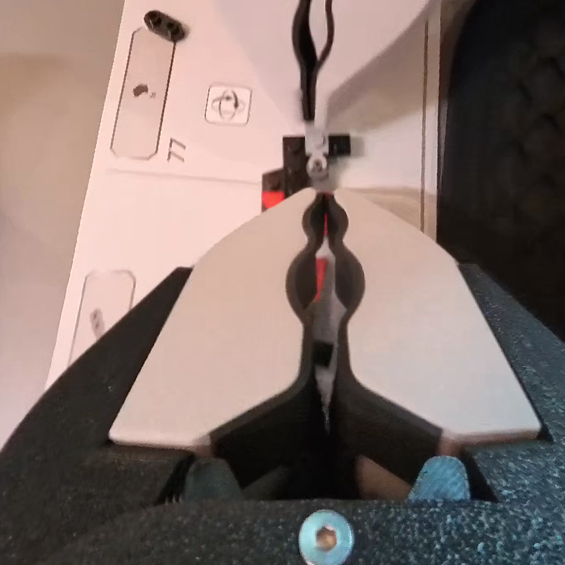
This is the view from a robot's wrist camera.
> Tell me how far into the scene the point at (222, 283) sits, measured from the camera. Measure in metres. Reply in plain English.
I'd say 0.094 metres.
> I'm checking: the point at (376, 139) further than 0.08 metres from the camera? (yes/no)
yes
> I need to know if the point at (521, 314) is closer than 0.1 metres to the camera. (yes/no)
yes
> Estimate how far from the lens the point at (550, 151) is. Measure in metres. Reply in plain English.
I'd say 0.142 metres.
> What is the distance between the camera and the point at (156, 48) (metres)? Reply in plain English.
Roughly 0.172 metres from the viewpoint.
> Is the gap between the camera and the point at (403, 142) smaller than 0.08 metres? (yes/no)
no
> i need the depth for the point at (290, 155)
Measure in metres. Reply in plain English.
Roughly 0.155 metres.
> Distance of the point at (403, 142) relative to the point at (156, 48) (metres)? Reply in plain English.
About 0.103 metres apart.
